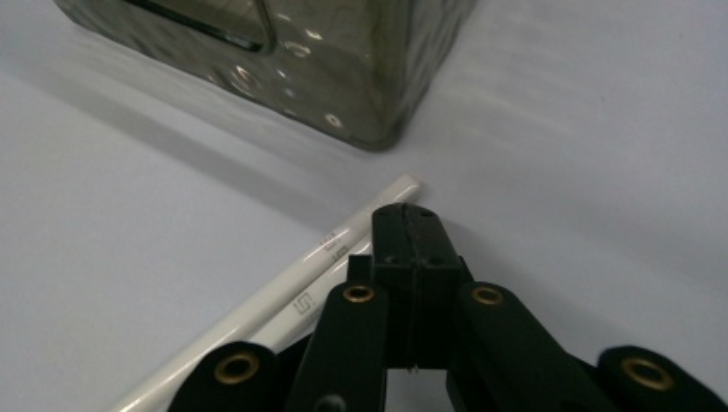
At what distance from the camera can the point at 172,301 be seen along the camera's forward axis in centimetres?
10.7

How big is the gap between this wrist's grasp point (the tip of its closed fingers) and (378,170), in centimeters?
2.0

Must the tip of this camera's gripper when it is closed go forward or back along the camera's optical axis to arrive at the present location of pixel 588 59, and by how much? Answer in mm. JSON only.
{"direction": "forward", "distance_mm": 24}

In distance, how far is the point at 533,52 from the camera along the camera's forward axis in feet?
0.454

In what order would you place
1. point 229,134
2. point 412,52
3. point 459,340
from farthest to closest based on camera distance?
1. point 229,134
2. point 412,52
3. point 459,340

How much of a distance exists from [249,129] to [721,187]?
5.98 inches

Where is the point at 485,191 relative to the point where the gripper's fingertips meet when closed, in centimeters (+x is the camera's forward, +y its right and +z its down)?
(0.4, 2.9, -1.1)

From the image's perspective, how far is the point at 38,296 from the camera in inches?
4.32

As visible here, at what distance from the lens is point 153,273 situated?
0.363ft

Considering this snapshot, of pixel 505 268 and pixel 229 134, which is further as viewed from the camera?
pixel 229 134

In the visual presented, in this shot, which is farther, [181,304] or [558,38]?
[558,38]

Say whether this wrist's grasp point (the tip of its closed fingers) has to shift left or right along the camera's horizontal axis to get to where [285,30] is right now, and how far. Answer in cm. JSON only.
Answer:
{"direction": "left", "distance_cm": 2.8}

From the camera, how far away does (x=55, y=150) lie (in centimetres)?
13.0

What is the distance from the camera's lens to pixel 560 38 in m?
0.141

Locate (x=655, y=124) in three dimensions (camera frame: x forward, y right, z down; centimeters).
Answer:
(12.4, 9.8, -2.7)

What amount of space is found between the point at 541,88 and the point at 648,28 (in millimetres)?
53

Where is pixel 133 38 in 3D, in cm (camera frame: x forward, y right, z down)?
(13.7, -8.5, -6.2)

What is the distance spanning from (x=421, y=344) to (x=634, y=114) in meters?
0.113

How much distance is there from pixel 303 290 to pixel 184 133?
0.075m

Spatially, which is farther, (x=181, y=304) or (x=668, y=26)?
(x=668, y=26)

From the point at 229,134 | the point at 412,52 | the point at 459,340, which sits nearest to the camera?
the point at 459,340

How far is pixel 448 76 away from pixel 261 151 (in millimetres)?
72

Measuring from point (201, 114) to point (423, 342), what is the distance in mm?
110

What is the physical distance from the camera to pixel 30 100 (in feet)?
0.457

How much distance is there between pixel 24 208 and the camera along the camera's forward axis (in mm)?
121

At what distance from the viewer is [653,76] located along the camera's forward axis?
13.2 centimetres

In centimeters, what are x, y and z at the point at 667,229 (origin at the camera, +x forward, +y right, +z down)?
(10.9, 8.9, 0.7)
